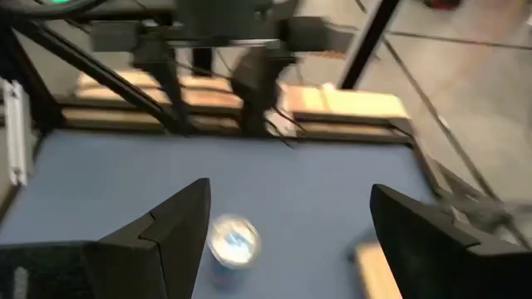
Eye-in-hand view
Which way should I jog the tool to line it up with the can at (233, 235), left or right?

Left

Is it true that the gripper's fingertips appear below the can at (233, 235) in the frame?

No

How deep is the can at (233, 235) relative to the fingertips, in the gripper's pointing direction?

Approx. 6.1 inches

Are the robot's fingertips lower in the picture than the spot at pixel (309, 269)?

No

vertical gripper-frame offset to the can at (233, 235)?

5.5 inches down

